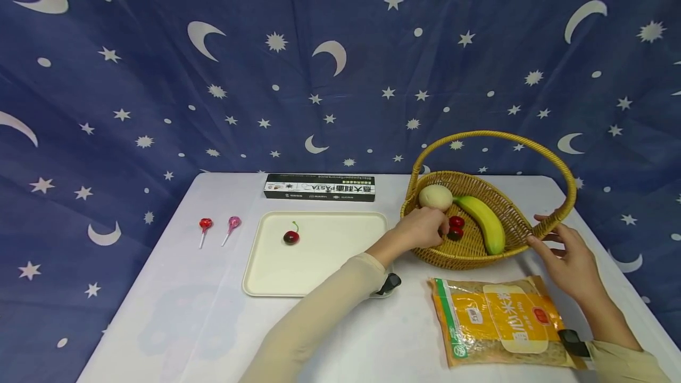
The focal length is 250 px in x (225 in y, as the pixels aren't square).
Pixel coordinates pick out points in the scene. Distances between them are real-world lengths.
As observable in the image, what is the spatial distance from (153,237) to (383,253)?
531mm

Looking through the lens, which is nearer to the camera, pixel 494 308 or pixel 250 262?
pixel 494 308

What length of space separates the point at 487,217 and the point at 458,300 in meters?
0.21

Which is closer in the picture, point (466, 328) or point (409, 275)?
point (466, 328)

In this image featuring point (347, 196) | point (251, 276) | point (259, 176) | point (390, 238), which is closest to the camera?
point (390, 238)

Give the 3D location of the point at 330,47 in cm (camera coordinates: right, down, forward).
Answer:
(-1.7, -27.8, 44.3)

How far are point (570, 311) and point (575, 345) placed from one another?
83mm

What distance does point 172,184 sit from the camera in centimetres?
66.4

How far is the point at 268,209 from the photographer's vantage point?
63.3 centimetres

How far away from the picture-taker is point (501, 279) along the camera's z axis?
0.51 metres

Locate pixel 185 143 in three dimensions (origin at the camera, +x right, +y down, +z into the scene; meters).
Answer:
(-0.391, -0.136, 0.643)

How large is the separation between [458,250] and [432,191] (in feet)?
0.50

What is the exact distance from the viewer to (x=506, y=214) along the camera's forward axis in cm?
56.4

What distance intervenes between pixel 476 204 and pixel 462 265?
0.567ft

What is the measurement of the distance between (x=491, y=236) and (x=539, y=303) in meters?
0.15

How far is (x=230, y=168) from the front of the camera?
714 mm

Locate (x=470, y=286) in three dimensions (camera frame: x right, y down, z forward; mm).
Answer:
(250, 201, 488)

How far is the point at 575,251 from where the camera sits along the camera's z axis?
1.374ft

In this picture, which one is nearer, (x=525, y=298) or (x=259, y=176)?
(x=525, y=298)

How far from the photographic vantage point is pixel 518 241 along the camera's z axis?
0.54m

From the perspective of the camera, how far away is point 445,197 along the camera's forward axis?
22.87 inches

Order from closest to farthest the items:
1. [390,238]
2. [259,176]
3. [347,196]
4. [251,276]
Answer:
[390,238]
[251,276]
[347,196]
[259,176]

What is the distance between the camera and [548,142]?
0.64 meters
